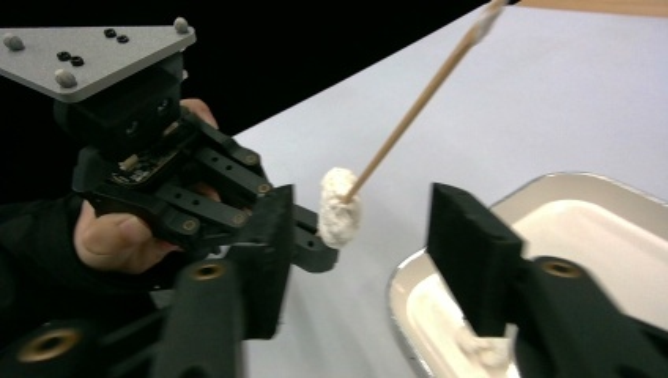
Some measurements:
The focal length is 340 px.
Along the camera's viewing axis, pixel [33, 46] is 13.3 centimetres out.
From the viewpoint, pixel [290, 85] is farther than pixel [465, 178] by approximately 74.0 centimetres.
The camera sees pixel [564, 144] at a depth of 25.4 centimetres.
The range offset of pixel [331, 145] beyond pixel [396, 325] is 18.9 centimetres.
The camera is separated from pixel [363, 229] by 26.4 centimetres.
